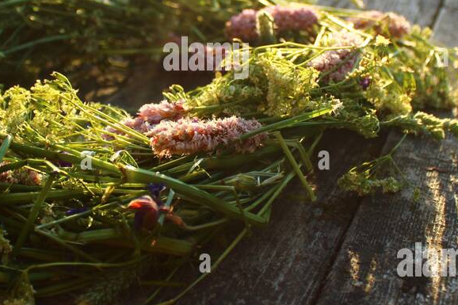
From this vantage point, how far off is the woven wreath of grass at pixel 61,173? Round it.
I'd estimate 43 cm.
